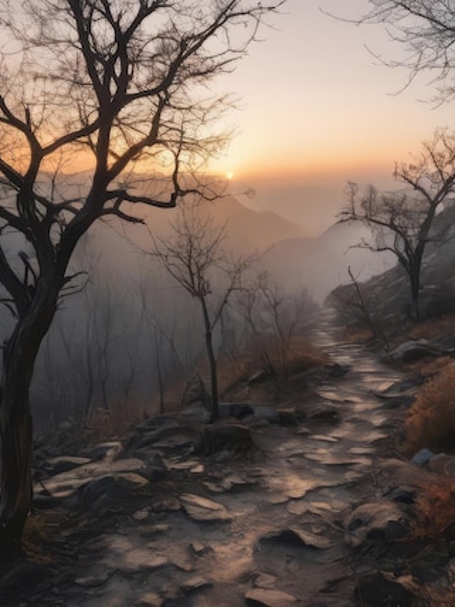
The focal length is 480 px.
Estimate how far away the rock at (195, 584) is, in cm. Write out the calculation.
Endpoints: (180, 592), (210, 580)
Real size ≈ 32.8 cm
Apparent size = √((210 - 180)² + (592 - 580)²) = 32 px
Distance = focal length · real size / apparent size = 480 · 32.8 / 32 = 492.0 cm
